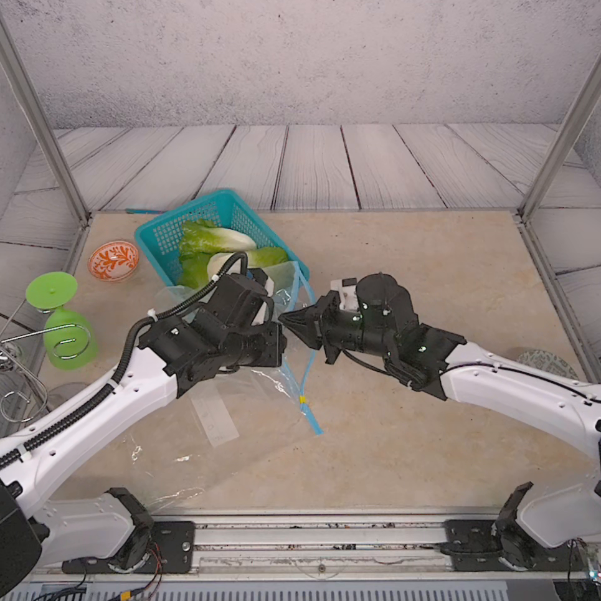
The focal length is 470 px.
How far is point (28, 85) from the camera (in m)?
0.982
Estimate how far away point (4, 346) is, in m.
0.658
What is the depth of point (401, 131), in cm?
110.1
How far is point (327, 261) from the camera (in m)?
1.144
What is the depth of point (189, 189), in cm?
121.9
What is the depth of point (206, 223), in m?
1.144
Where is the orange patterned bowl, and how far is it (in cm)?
(115, 260), 111.1 cm
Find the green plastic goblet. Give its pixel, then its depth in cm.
(70, 342), 68.0 cm
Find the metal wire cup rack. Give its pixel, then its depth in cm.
(1, 349), 65.0 cm
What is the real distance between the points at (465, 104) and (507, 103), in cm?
8.9
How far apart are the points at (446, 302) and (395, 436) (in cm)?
33.4
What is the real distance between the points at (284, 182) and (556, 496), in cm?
84.9
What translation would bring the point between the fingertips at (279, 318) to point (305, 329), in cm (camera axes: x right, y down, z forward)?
3.8, 0.6, -6.7
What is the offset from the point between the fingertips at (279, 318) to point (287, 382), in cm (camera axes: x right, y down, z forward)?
1.2, 10.5, -0.3
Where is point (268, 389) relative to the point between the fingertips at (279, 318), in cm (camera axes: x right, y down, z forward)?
-1.8, 11.7, 0.2
